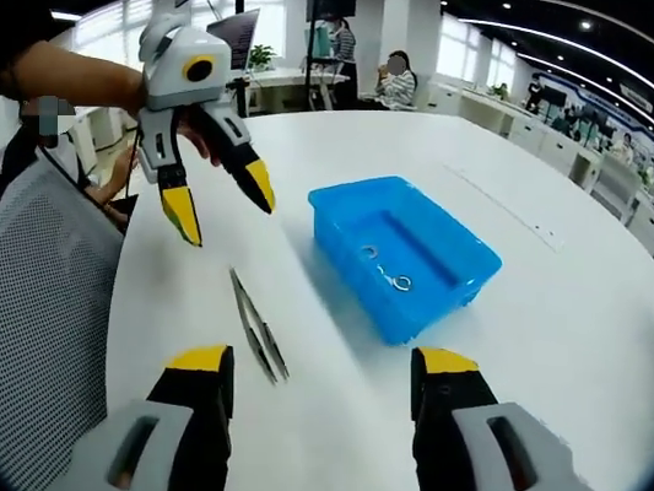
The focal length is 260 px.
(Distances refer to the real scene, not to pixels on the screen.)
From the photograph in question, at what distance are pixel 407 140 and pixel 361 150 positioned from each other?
169 millimetres

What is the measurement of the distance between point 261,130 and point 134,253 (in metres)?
0.451

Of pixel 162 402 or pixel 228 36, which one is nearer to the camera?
pixel 162 402

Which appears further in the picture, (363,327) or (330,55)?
(330,55)

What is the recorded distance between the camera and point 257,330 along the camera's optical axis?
19.7 cm

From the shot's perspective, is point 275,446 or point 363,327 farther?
point 363,327

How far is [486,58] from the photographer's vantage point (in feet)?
12.649

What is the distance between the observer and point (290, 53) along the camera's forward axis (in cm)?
323.7

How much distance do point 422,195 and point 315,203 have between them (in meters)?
0.120

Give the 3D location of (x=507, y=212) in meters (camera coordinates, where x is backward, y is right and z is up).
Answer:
(-0.363, 0.308, 0.052)

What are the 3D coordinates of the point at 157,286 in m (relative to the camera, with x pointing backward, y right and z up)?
(-0.217, -0.168, -0.043)

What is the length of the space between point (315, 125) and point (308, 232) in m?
0.446

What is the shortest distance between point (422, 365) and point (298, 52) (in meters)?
4.456

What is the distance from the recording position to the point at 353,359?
18.4 cm

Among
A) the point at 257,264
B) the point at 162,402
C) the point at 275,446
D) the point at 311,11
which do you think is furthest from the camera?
the point at 311,11

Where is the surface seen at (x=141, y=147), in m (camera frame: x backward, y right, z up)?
(-0.165, -0.155, 0.080)

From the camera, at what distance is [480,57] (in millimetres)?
3817

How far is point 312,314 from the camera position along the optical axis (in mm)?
213

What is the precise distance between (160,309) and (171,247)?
88 mm

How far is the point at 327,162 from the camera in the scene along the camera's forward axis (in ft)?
1.461

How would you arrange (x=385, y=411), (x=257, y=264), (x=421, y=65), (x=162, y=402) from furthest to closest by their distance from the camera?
(x=421, y=65) > (x=257, y=264) > (x=385, y=411) > (x=162, y=402)

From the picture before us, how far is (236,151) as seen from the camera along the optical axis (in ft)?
0.697

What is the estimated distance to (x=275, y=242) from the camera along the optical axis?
0.916 ft
